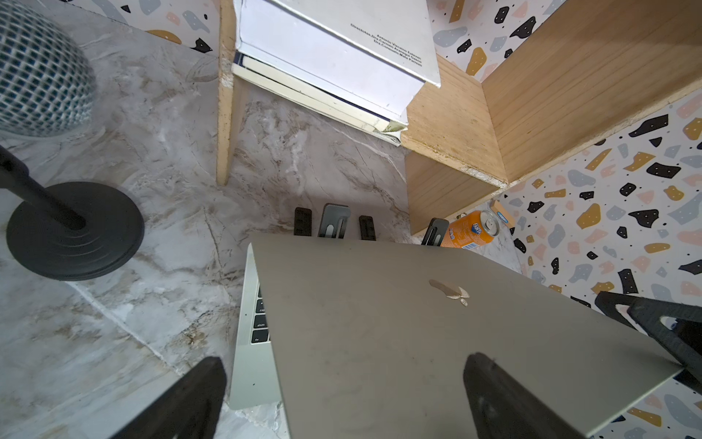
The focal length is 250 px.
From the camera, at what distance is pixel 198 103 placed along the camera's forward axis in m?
0.411

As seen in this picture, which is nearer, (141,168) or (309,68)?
(309,68)

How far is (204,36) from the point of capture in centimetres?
44.3

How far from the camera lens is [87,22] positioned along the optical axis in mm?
377

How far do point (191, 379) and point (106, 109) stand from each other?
0.446m

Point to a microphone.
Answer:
(37, 68)

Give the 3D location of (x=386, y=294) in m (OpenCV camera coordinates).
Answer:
(0.031, 0.048, 0.193)

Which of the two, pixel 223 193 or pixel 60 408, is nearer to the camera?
pixel 60 408

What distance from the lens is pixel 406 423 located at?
0.321 feet

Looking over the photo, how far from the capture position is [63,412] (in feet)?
0.793

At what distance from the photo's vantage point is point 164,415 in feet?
0.211

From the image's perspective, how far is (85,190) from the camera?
29.7 centimetres

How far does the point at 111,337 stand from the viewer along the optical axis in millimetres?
275

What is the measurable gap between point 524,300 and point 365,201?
0.310 m

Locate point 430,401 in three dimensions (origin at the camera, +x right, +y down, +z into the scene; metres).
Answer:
(0.037, 0.071, 0.109)

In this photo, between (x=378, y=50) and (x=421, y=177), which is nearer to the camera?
(x=378, y=50)

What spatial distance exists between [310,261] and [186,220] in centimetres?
24.1

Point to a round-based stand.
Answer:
(72, 228)

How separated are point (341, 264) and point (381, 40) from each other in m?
0.170
